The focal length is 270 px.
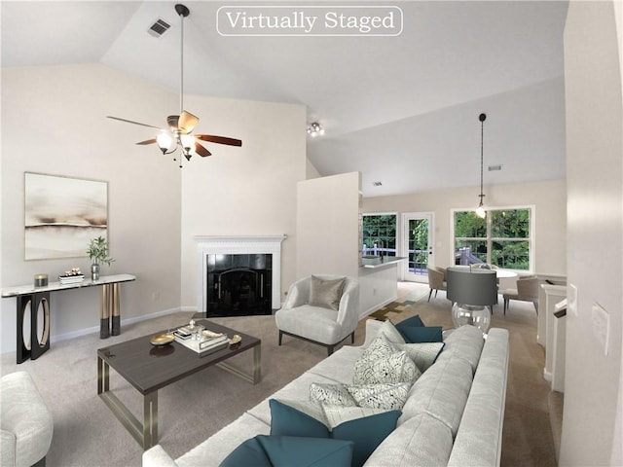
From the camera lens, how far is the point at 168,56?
11.9 feet

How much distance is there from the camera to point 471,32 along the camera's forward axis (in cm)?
293

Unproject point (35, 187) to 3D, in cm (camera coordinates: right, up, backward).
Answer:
(-331, 55, -323)

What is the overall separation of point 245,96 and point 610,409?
5.18m

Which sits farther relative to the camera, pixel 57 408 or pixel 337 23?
pixel 337 23

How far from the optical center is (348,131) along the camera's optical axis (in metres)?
5.67

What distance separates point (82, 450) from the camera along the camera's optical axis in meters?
1.71

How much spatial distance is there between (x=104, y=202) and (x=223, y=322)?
2414 millimetres

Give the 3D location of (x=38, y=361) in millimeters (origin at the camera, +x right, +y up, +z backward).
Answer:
(-2918, -1368, -2877)

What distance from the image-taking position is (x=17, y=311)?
2881 mm

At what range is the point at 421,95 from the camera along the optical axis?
166 inches

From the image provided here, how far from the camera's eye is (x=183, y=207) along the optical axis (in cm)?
464

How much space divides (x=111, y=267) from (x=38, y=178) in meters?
1.37

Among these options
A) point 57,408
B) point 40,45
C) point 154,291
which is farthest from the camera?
point 154,291

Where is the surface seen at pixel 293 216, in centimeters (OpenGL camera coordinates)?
(-33, 31, -493)

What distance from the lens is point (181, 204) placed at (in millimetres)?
4629

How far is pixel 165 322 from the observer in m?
4.07

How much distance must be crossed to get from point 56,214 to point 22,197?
0.34 meters

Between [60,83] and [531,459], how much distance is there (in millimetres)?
5875

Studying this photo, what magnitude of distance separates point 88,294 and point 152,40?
3.42 metres

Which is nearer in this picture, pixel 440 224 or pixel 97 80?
pixel 97 80

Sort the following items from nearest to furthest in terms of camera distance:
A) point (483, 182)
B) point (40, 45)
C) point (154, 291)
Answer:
point (40, 45)
point (154, 291)
point (483, 182)

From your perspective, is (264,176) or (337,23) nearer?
(337,23)
